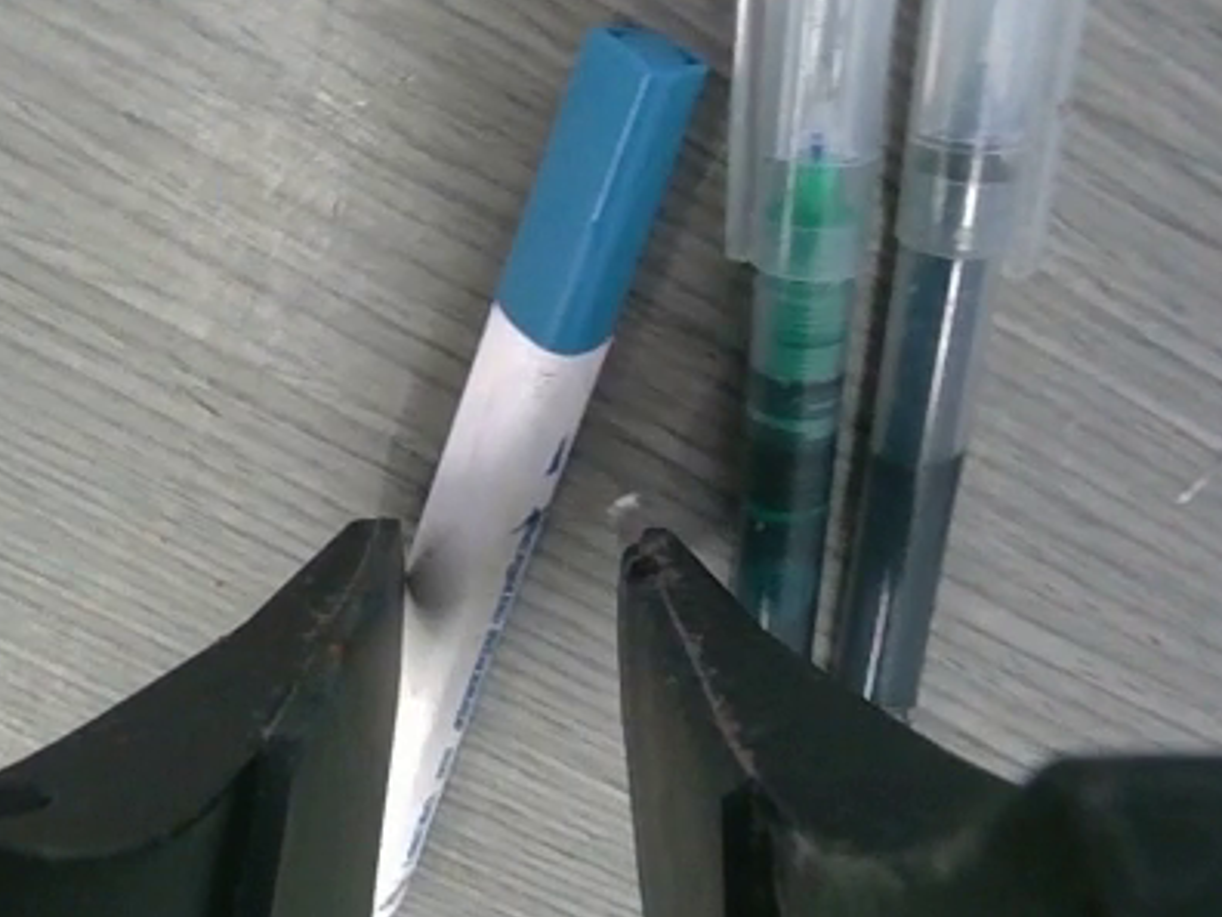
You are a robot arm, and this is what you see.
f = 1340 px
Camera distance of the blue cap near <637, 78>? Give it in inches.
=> 4.8
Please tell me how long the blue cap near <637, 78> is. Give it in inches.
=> 1.2
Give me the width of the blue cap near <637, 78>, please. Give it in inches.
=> 0.5
